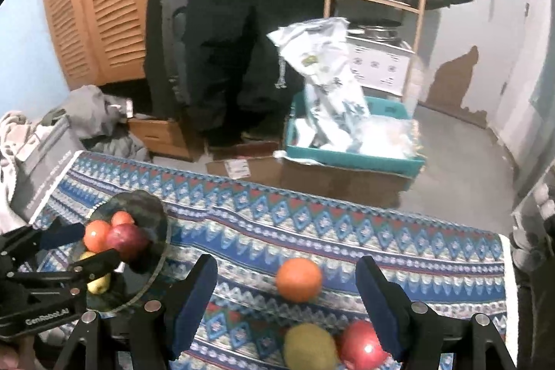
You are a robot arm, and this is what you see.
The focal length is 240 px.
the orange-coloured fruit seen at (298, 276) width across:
6cm
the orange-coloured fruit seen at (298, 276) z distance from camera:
29cm
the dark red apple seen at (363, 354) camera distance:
22cm
